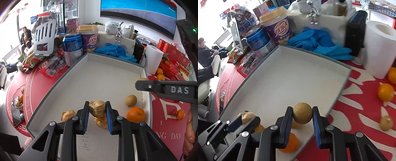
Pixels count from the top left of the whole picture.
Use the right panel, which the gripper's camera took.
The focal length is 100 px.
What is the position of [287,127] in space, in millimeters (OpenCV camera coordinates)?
(-9, 43, 81)

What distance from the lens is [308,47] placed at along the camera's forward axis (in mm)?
221

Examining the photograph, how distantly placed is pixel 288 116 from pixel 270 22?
21.9 cm

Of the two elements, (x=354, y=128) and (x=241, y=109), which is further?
(x=241, y=109)

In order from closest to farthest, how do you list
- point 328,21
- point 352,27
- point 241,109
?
point 352,27, point 328,21, point 241,109

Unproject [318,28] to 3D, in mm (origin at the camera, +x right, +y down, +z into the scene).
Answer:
(50, -126, 204)

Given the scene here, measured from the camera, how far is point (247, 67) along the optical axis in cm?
29.5

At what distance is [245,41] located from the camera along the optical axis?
36.9 cm

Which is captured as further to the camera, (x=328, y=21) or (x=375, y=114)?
(x=328, y=21)

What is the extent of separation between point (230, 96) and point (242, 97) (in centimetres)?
8.6

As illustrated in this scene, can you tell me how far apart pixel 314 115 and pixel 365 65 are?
0.164m

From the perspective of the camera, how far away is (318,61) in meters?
0.205

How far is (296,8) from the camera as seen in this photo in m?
0.247

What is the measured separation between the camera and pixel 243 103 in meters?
0.227

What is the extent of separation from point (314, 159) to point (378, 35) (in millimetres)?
226

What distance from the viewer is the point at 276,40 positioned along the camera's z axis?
0.838 ft

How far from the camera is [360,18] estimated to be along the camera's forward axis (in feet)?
0.512
